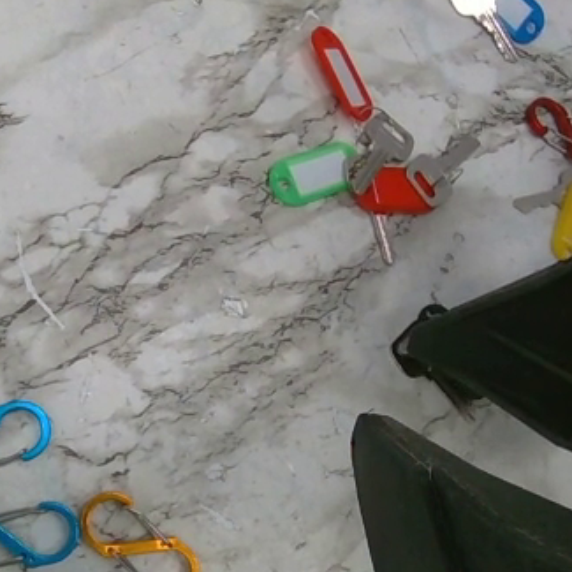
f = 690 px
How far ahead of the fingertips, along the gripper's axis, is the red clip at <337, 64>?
22.4 cm
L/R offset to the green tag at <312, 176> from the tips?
Right by 6.6 cm
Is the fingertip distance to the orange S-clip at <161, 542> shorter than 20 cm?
Yes
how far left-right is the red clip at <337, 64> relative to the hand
Right by 8.0 cm
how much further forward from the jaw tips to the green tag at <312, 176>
17.4 cm
